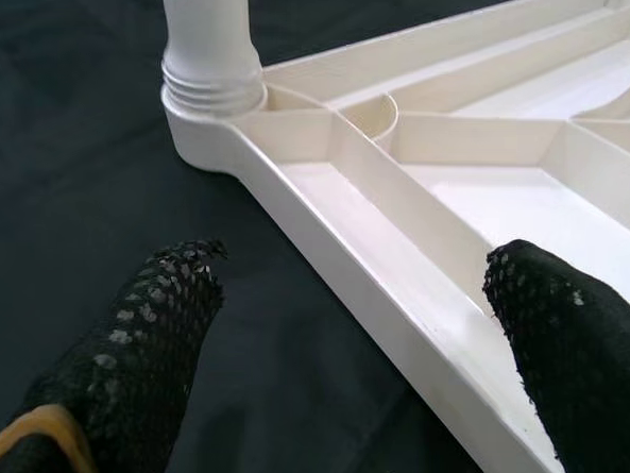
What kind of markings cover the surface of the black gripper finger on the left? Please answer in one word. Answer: Dots
How far is the upturned white table near 482,189 from me, looking through this camera? Reply in plain English. Answer: 8.6 in or so.
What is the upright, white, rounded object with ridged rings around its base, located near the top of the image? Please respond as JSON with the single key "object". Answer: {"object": "table leg"}
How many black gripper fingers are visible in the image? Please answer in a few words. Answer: Two gripper fingers
How far does the upturned white table near 482,189 sit from the spot at pixel 610,409? Reply in plain English. Answer: Around 6.7 in.
